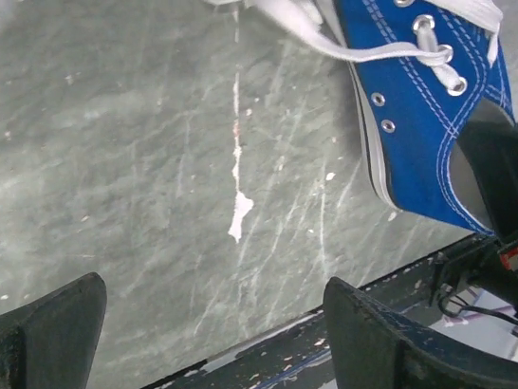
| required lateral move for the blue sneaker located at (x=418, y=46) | right |
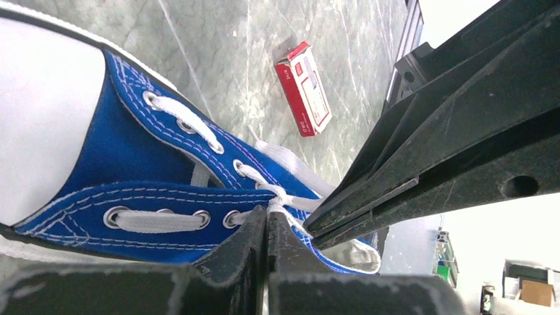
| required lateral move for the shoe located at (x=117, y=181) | left |
